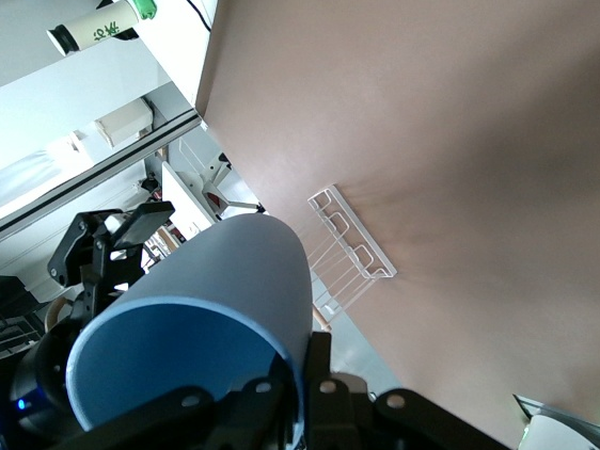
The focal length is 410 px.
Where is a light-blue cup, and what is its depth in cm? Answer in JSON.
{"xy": [203, 322], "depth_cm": 20.3}
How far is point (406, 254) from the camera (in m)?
0.78
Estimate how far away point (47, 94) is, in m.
2.36
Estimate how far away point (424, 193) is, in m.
0.62
